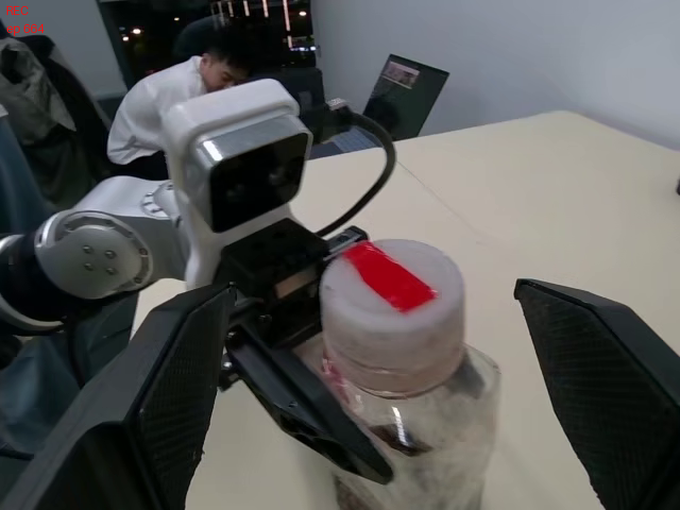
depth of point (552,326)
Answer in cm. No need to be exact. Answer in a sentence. Point (552,326) sits about 9 centimeters away.
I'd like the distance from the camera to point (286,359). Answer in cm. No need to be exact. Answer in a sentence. The camera is 15 centimeters from point (286,359).
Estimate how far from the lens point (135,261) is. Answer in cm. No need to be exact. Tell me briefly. Depth: 25 centimeters.
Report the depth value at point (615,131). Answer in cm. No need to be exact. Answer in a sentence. It's roughly 67 centimeters from the lens.
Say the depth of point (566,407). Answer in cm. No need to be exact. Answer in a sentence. It's roughly 8 centimeters from the lens.
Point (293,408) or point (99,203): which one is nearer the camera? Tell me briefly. Point (293,408), by the look of it.
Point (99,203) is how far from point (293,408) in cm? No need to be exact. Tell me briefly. Somewhere around 18 centimeters.
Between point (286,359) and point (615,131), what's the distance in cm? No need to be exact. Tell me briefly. Somewhere around 74 centimeters.
